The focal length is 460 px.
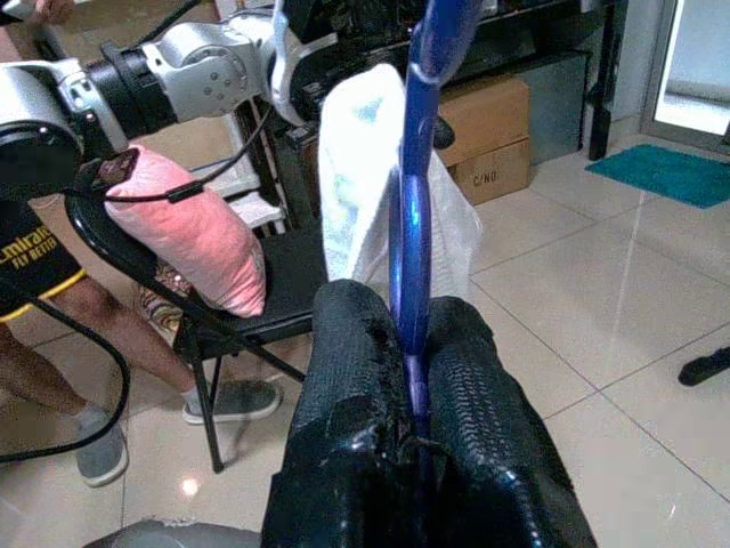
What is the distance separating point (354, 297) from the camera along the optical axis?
84mm

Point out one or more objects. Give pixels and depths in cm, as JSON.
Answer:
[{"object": "pink cushion", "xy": [184, 233], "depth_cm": 82.3}]

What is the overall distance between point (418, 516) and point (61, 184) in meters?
0.334

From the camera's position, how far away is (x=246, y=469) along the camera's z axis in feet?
3.372

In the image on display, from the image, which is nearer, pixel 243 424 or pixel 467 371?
pixel 467 371

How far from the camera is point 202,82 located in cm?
32.2

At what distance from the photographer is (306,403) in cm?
6.5

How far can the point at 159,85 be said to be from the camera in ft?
1.024

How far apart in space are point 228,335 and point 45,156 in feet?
2.106

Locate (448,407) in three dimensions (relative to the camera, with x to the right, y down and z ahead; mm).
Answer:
(12, 19, 65)

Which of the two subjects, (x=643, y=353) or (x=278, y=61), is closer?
(x=278, y=61)

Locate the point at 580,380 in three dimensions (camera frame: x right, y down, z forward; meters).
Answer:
(0.480, 0.245, 1.026)

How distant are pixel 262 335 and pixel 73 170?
66.6cm

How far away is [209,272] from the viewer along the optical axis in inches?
34.26

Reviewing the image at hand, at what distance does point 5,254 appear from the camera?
862 mm

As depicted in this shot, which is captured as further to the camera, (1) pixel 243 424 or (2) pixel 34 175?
(1) pixel 243 424

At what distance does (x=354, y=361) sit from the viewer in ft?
0.219

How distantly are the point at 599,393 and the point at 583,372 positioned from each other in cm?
5.5
